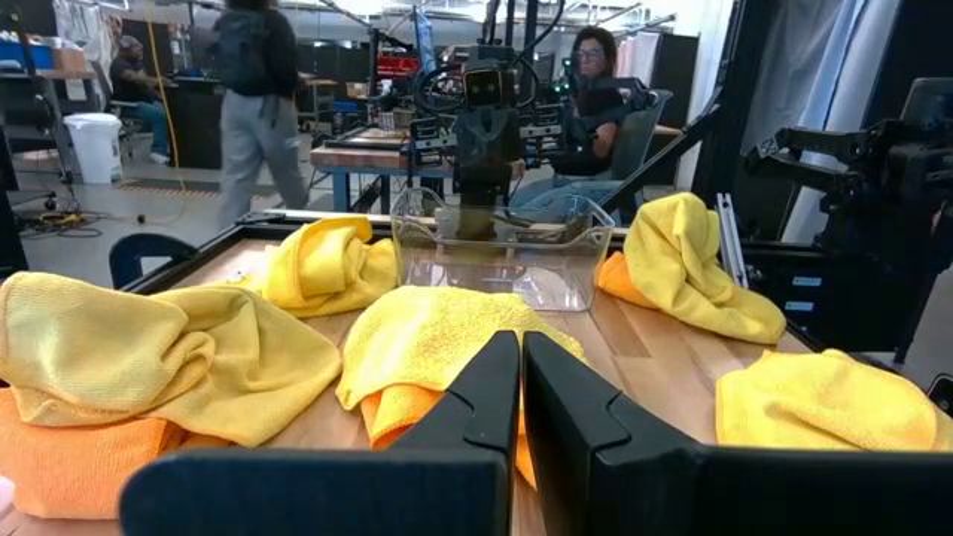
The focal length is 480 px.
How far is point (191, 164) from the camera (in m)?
4.211
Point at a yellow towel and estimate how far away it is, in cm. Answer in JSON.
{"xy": [194, 356], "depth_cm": 33.1}
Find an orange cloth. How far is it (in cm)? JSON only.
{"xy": [70, 466], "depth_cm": 26.3}
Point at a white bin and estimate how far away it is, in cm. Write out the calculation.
Location: (94, 127)
Endpoints: (93, 113), (93, 182)
Span in the image = 182 − 113 = 69 px
True span ≈ 52.5 cm
Distance from the camera = focal length × true span / span in the image = 480 × 52.5 / 69 = 365.2 cm
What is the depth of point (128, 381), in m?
0.287
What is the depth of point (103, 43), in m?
3.423
